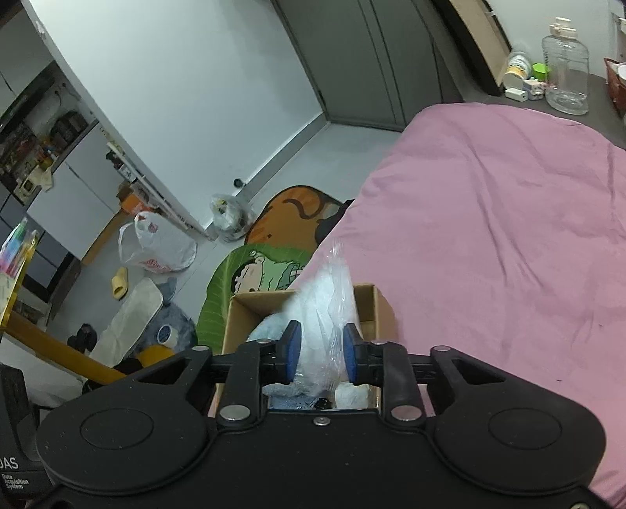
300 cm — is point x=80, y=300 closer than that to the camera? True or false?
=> True
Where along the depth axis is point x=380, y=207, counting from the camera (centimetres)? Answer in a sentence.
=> The distance from the camera to point x=380, y=207 is 41.0 cm.
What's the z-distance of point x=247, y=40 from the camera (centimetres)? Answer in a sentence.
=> The distance from the camera to point x=247, y=40 is 98.9 cm.
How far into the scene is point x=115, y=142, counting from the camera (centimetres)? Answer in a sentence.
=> Point x=115, y=142 sits 99.5 cm from the camera.
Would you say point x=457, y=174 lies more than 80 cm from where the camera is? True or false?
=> False
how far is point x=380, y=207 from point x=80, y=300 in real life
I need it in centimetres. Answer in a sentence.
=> Measured in 3D, the distance from point x=80, y=300 to point x=380, y=207 is 216.0 cm.
